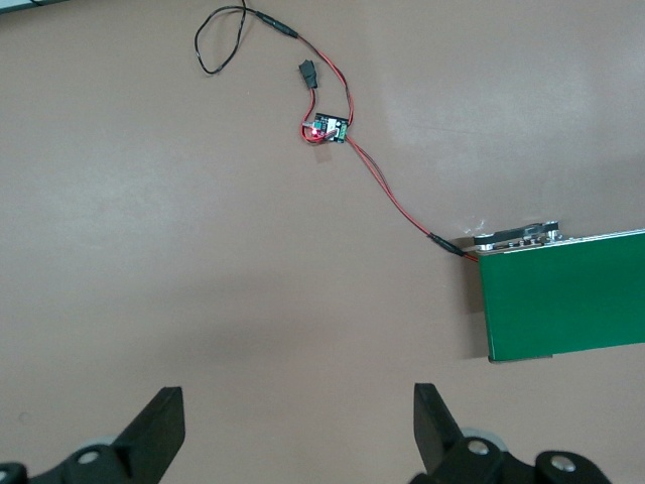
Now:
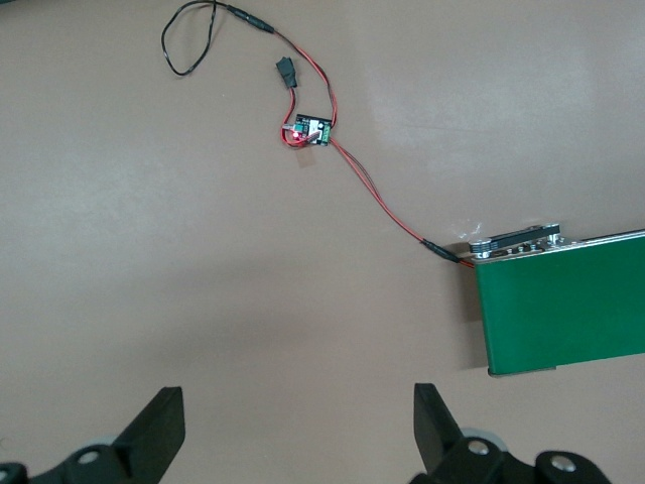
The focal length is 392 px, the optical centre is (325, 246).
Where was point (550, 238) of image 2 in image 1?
[549, 234]
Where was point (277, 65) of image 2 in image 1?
[300, 67]
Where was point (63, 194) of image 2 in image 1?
[94, 180]
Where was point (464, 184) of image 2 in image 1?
[469, 182]
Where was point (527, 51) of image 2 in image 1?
[531, 62]
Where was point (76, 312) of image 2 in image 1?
[99, 293]
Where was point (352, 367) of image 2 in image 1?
[359, 353]
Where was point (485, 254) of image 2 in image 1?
[488, 246]
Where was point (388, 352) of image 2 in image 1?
[394, 340]
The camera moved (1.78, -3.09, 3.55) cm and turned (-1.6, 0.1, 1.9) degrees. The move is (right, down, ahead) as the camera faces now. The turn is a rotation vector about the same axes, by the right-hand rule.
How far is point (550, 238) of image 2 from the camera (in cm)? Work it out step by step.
In image 1: (549, 234)
Lens distortion: small
Corrected for the turn = (549, 234) rotated by (1.6, -0.1, -1.9) degrees = (548, 216)
Shift in y = 216 - 238 = -22 px
Pixels from centre = 216 - 246 = -30 px
Depth = (focal length * move down - pixels from centre * move ahead) / shift = (392 * (-3.09) - (-30) * 3.55) / (-22) = (-1211.28 - (-106.5)) / (-22) = -1104.78 / (-22) = 50.2 cm
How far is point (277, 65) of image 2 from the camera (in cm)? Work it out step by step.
In image 1: (300, 67)
Lens distortion: small
Corrected for the turn = (300, 67) rotated by (1.6, -0.1, -1.9) degrees = (293, 55)
Shift in x = 293 - 277 = 16 px
Pixels from centre = 293 - 325 = -32 px
Depth = (focal length * move right - pixels from centre * move ahead) / shift = (392 * 1.78 - (-32) * 3.55) / 16 = (697.76 - (-113.6)) / 16 = 811.36 / 16 = 50.7 cm
